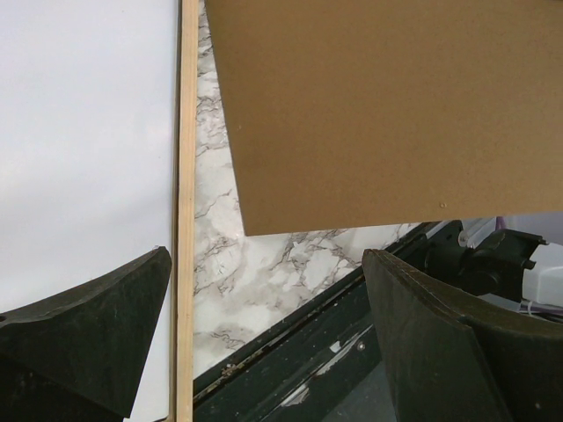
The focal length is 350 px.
1. If you measured straight from point <107, 325> to point <288, 317> with a ruler, what would you get?
approx. 32.3 cm
2. Say which is nearer to the lens: point <107, 325> or point <288, 317>.
point <107, 325>
3. Given 60 cm, is point <110, 248> nearer the camera than that? Reply YES or NO.
YES
4. From point <321, 123>, how far is point <130, 72>?
approx. 17.5 cm
5. In this picture, how far from the camera is point <130, 72>?
approx. 29.9 cm
6. What is the distance between point <215, 64> and point <139, 153>, measured point to point?
approx. 11.9 cm
